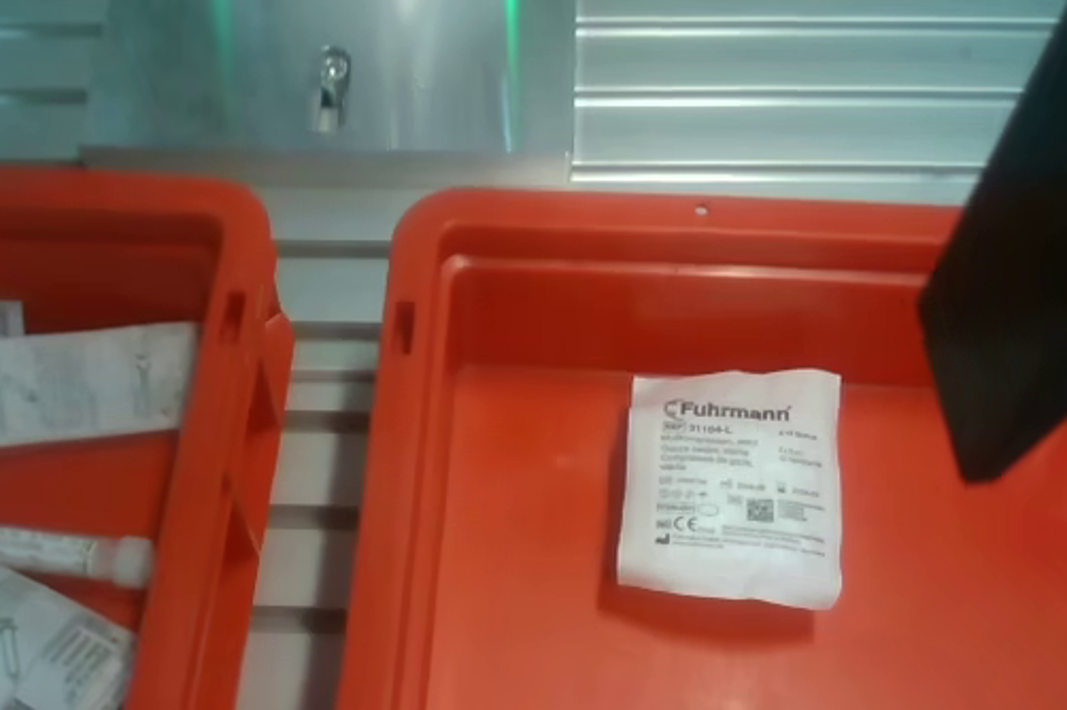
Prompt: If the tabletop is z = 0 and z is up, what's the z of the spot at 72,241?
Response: 6 cm

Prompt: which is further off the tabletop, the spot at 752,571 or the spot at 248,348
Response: the spot at 248,348

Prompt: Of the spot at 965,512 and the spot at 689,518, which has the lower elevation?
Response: the spot at 965,512

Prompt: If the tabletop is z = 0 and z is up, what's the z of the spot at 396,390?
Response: 8 cm

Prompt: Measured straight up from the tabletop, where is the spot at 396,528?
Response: 8 cm

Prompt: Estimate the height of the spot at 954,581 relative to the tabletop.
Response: 0 cm

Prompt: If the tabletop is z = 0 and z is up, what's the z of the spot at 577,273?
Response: 6 cm

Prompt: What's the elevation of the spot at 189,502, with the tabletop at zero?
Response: 8 cm

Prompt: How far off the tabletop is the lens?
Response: 42 cm

